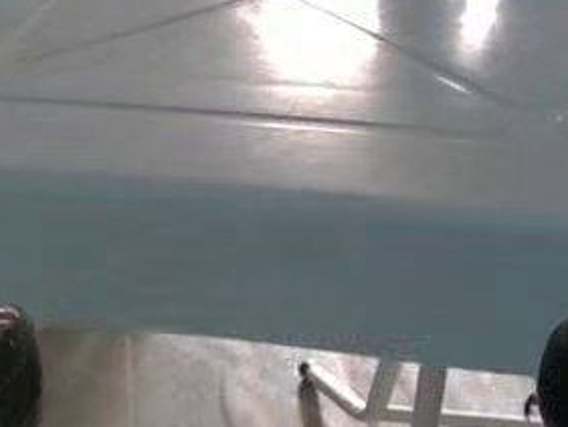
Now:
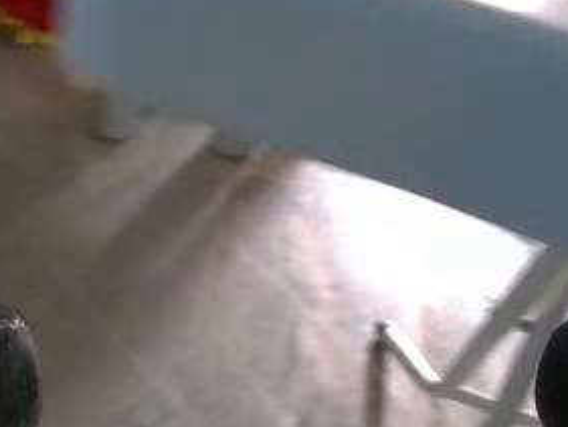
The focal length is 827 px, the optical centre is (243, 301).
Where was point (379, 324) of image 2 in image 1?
[301, 365]
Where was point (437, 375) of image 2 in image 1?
[363, 401]
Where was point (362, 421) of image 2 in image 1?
out of view
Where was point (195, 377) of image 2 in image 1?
out of view
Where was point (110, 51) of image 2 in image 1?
out of view
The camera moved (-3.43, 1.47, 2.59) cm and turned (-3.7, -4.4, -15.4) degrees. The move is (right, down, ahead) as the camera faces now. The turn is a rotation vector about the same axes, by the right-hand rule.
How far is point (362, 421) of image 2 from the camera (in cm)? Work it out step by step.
In image 1: out of view, so can't triangulate
Estimated depth: about 105.8 cm
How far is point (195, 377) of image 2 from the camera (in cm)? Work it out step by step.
In image 1: out of view, so can't triangulate
Estimated depth: about 107.2 cm
